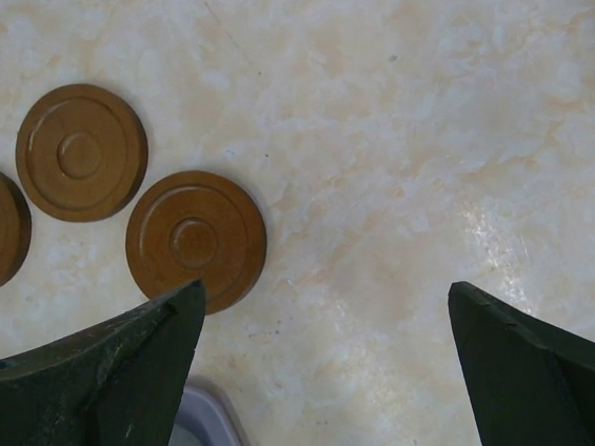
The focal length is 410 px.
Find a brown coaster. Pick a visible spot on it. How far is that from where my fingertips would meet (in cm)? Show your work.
Where the fingertips would meet: at (326, 285), depth ~ 14.9 cm
Brown coaster: at (80, 141), depth ~ 32.3 cm
Forward = object depth - fingertip depth = 32.3 - 14.9 = 17.4 cm
Right of the fingertips ~ -19.9 cm
Down from the fingertips ~ -9.0 cm
Total distance = sqrt(forward**2 + right**2 + down**2) = sqrt(17.4**2 + (-19.9)**2 + (-9.0)**2) = 27.9 cm
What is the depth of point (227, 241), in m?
0.31
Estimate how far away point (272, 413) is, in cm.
31.1
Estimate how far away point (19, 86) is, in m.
0.34
